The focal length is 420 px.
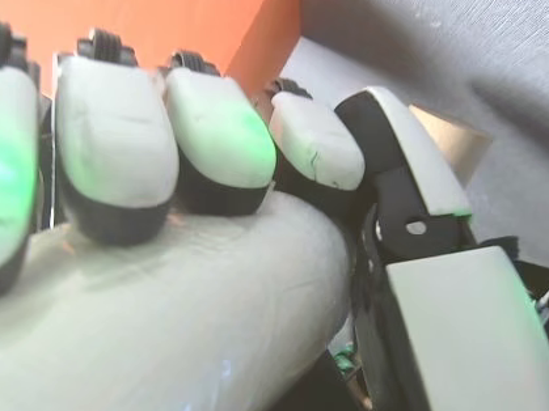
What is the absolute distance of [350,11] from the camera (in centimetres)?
18.9

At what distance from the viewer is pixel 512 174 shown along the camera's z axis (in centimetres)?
27.9

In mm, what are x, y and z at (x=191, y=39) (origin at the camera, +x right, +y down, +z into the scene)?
(-30, -60, 157)

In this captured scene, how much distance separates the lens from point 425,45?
0.181 m

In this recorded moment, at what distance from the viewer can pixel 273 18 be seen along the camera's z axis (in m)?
0.178

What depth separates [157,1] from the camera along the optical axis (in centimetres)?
15.6

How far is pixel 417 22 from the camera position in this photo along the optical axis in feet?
0.548

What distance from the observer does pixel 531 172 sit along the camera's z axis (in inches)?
9.98

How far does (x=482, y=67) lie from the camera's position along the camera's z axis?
0.171 m

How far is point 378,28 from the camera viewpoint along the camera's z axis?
19.0 centimetres
